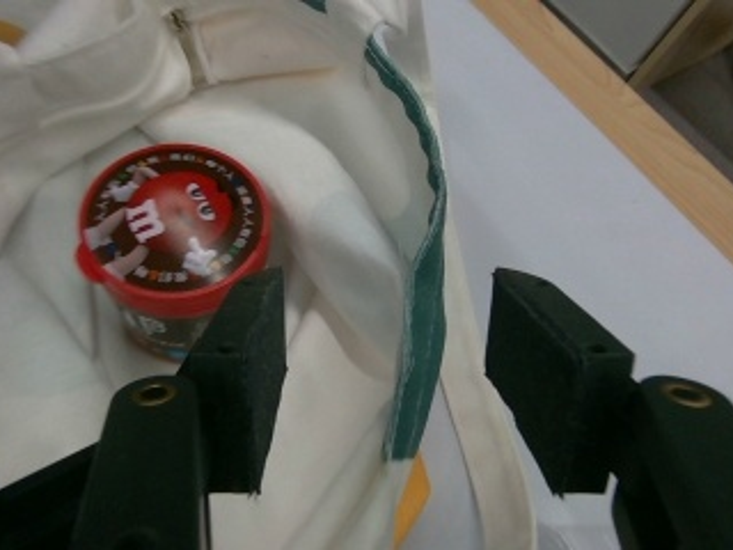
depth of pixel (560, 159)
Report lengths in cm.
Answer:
32.8 cm
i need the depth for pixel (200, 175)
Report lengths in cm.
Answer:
17.4 cm
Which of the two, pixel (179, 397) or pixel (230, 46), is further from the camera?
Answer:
Pixel (230, 46)
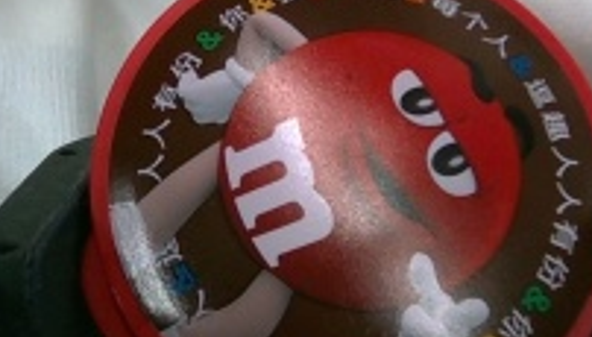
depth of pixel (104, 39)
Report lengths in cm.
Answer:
15.8 cm
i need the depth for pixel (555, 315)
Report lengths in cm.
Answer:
7.4 cm
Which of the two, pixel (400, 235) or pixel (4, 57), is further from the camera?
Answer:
Pixel (4, 57)
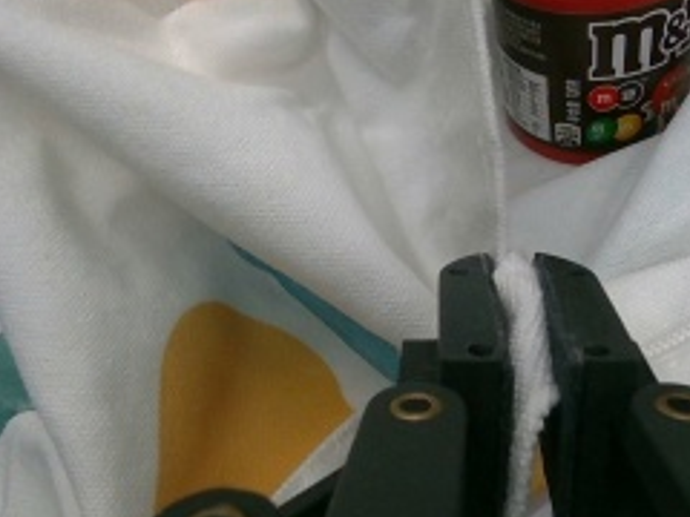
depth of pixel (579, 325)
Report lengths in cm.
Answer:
8.0 cm
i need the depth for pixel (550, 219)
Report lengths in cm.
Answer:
16.5 cm
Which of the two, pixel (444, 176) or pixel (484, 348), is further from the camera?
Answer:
Pixel (444, 176)
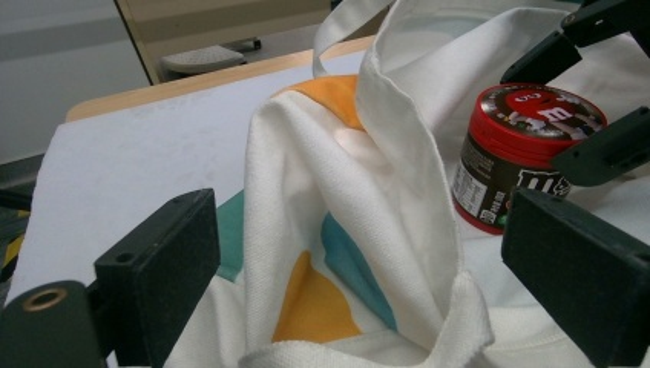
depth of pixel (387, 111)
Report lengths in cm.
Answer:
15.5 cm
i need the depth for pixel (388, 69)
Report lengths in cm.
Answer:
26.3 cm
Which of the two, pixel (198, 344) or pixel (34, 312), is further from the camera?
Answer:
Pixel (198, 344)
